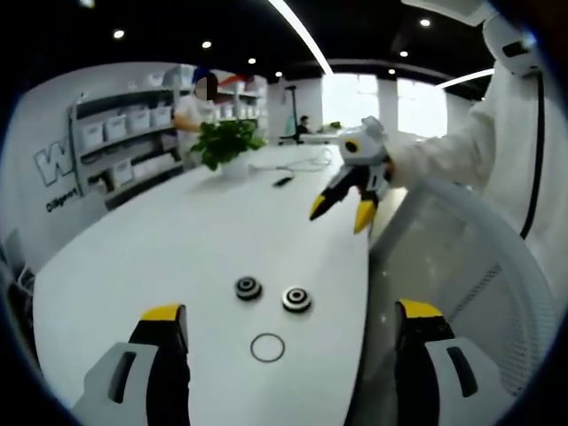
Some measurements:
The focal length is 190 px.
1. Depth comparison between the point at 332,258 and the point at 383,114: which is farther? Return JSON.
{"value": "point at 383,114"}
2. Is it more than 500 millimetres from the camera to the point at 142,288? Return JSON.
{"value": false}
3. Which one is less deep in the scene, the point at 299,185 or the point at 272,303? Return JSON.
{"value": "point at 272,303"}
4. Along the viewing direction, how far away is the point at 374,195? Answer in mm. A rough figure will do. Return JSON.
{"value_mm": 258}
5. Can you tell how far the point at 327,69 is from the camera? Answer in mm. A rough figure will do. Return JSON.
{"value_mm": 3609}
